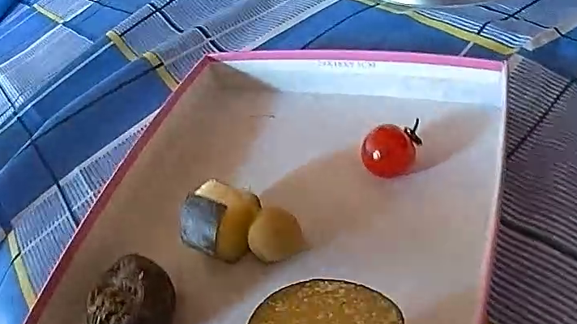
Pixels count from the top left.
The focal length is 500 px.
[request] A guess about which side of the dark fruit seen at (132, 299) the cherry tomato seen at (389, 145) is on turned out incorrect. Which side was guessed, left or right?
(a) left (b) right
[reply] a
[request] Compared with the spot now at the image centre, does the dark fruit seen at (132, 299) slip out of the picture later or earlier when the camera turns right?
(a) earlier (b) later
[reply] a
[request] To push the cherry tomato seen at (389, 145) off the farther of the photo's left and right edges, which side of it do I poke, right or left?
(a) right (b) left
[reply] a
